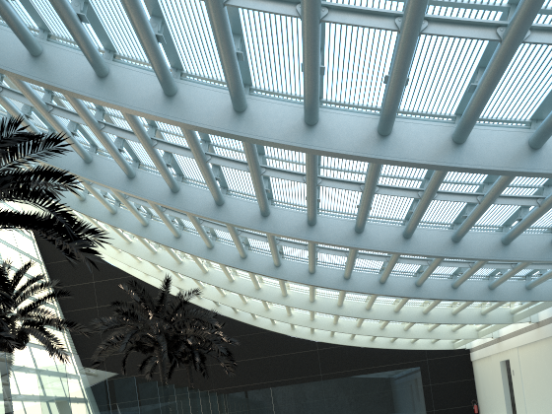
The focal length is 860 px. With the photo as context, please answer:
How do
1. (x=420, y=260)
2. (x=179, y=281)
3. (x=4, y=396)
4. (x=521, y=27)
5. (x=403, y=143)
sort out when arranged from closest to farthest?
(x=521, y=27) → (x=4, y=396) → (x=403, y=143) → (x=420, y=260) → (x=179, y=281)

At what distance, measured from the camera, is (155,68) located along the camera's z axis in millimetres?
11120

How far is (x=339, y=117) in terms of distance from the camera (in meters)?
11.8

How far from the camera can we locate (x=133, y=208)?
22.3m

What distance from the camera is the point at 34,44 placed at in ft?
39.1

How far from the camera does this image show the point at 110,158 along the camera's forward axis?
19.0 m

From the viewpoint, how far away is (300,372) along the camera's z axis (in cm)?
4149

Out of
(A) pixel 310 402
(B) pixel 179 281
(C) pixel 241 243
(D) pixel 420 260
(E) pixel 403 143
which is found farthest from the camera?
(A) pixel 310 402

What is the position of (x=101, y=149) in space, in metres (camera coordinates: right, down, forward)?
(-3.61, -1.15, 18.36)

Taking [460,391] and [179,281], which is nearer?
[179,281]

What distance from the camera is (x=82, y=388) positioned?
14.8m

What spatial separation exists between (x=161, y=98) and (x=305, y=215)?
636cm

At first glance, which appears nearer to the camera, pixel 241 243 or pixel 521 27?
pixel 521 27

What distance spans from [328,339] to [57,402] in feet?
94.7

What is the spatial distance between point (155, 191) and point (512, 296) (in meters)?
10.5

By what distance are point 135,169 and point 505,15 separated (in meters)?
10.4

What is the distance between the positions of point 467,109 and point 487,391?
3030 cm

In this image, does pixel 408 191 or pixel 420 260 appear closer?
pixel 408 191

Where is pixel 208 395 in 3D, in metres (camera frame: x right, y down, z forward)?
(-2.64, 7.29, 33.20)

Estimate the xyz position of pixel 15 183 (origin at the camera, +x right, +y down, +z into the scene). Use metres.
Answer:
(-3.86, -0.34, 13.00)

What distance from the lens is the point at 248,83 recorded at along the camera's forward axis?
12.0 m

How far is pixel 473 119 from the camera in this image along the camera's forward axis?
10782mm

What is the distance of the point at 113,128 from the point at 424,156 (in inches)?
234
